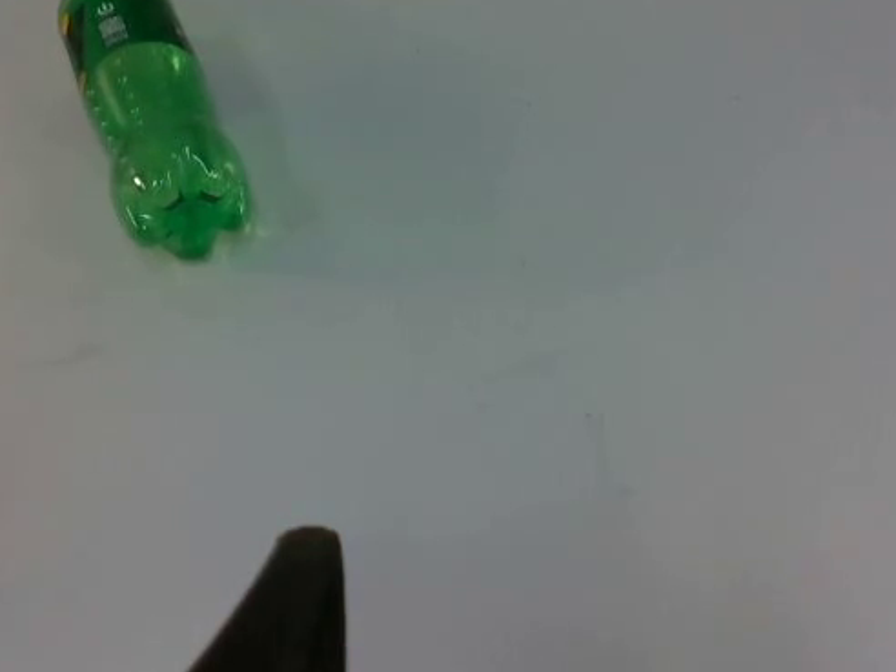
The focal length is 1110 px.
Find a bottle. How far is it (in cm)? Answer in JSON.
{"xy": [177, 184], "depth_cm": 50.0}
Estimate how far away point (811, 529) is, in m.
0.430
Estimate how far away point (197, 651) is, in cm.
40.8
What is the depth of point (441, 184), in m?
0.556
